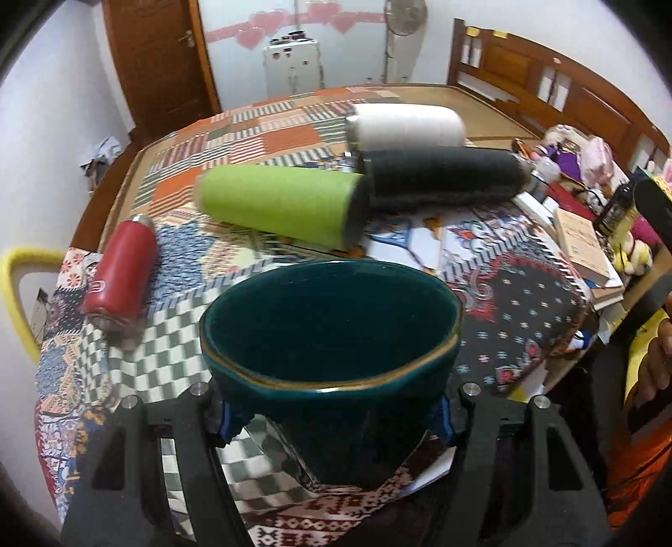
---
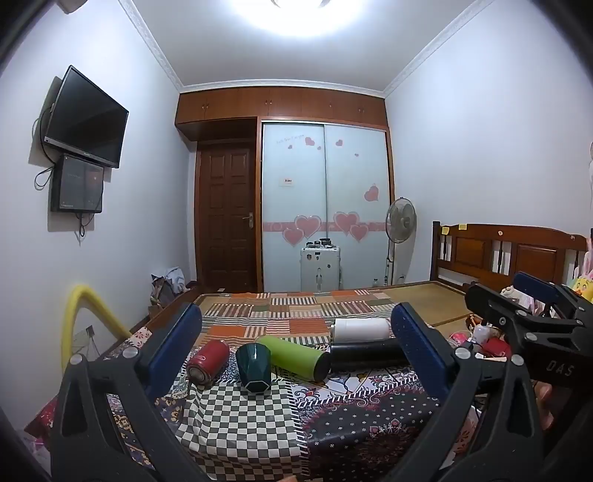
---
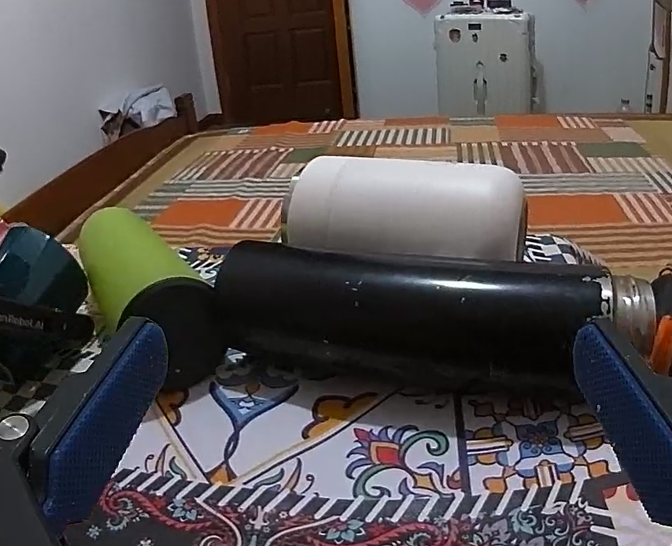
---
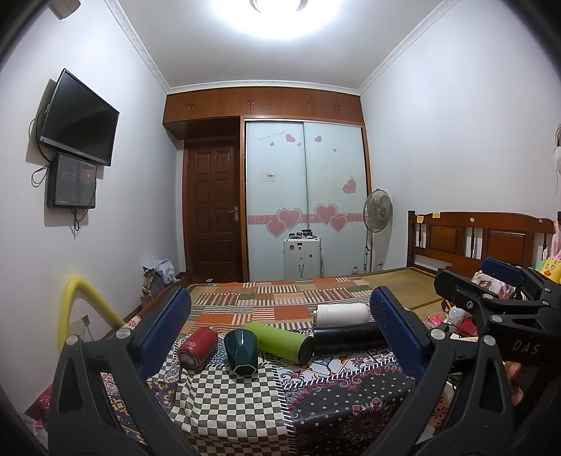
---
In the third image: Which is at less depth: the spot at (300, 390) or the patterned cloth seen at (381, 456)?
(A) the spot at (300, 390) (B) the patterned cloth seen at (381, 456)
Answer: B
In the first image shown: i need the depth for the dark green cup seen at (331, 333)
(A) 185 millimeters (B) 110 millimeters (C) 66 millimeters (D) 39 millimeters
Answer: B
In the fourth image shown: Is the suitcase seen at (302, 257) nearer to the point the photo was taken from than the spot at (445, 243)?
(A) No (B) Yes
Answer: A
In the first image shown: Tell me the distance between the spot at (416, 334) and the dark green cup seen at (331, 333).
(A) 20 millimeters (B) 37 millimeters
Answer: B
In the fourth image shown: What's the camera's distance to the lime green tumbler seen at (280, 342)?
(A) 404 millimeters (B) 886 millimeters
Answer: A
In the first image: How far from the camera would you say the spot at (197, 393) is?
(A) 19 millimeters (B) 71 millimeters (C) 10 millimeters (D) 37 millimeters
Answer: B
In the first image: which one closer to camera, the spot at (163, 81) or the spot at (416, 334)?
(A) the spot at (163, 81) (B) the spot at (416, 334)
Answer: B
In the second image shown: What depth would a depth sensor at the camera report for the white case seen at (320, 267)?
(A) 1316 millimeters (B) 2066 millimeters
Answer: B
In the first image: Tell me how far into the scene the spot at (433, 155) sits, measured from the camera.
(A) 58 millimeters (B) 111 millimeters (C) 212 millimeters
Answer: C
